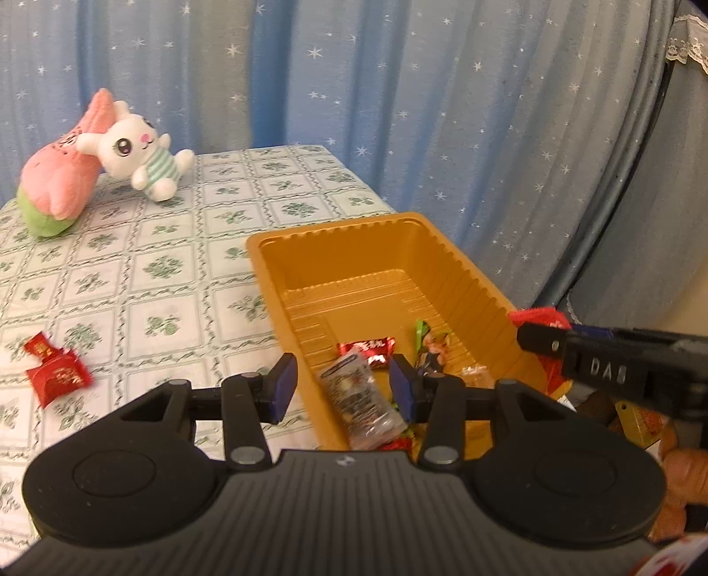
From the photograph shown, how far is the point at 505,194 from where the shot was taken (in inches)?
38.69

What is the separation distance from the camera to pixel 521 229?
1.046m

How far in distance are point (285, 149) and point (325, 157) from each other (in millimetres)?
94

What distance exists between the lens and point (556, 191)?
2.978 ft

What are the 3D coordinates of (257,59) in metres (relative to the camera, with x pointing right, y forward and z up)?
(-0.190, 0.586, 0.481)

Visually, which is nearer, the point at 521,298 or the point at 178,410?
the point at 178,410

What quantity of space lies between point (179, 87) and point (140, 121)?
0.929 feet

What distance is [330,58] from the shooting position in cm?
60.6

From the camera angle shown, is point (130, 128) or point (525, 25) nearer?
point (130, 128)

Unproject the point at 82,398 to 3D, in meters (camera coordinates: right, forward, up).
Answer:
(-0.240, 0.216, -0.108)

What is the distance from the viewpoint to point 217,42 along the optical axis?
486mm

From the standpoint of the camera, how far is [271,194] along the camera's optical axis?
0.507 metres

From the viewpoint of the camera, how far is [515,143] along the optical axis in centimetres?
84.2

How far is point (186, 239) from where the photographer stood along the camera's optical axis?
393mm

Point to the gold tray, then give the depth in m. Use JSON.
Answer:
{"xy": [465, 266], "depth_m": 0.326}

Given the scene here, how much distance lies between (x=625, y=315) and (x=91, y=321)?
4.260 ft

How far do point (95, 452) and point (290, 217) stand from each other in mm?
432

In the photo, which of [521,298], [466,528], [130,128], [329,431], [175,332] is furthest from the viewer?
[521,298]

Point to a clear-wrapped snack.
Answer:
(361,406)
